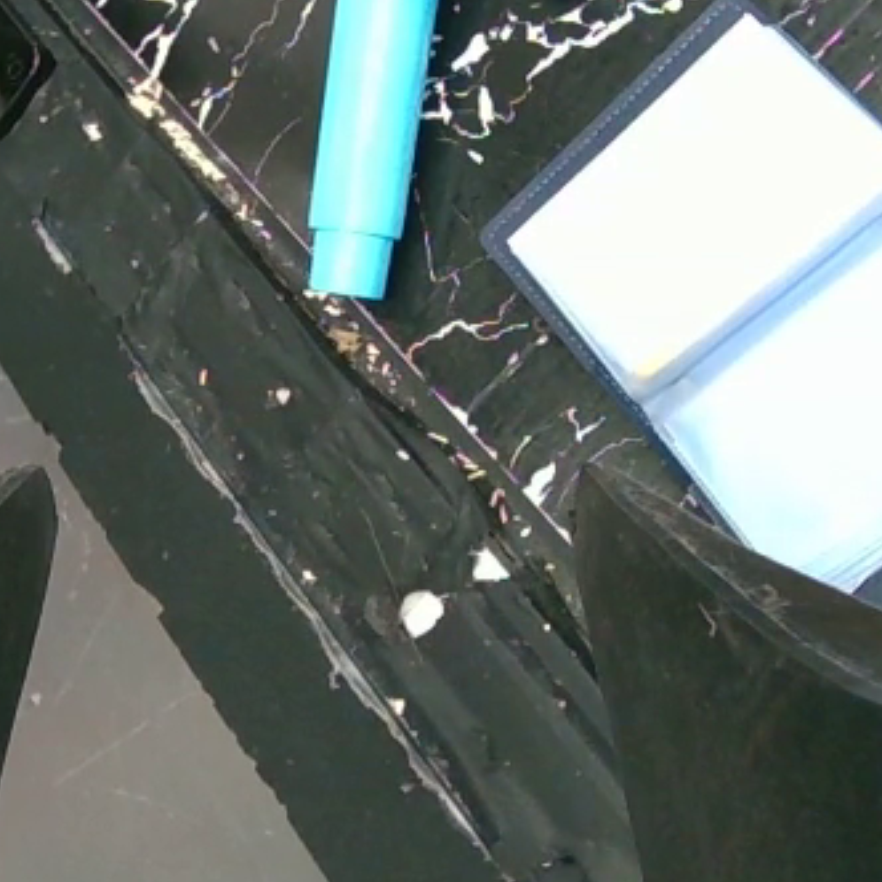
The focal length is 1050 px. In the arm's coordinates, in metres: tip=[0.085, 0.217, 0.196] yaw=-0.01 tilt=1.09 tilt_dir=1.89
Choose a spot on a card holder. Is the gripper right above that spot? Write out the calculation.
Card holder: at (870, 381)
Spot straight below the gripper: (645, 492)
Offset right in the image ≈ 0.062 m
Offset up in the image ≈ 0.029 m
Image right, in the arm's axes = (cos(yaw), sin(yaw)) = (cos(-0.01), sin(-0.01)) = (1.000, -0.010)
Image up, in the arm's axes = (-sin(yaw), cos(yaw)) = (0.010, 1.000)
Move = offset right * image right + offset up * image up = 0.062 * (1.000, -0.010) + 0.029 * (0.010, 1.000) = (0.062, 0.028) m
Goal = tip + move = (0.085, 0.217) + (0.062, 0.028) = (0.147, 0.245) m
Distance to move = sqrt(0.062^2 + 0.028^2) = 0.068 m
Lined up (within 0.02 m)? 0.068 >= 0.02, so no
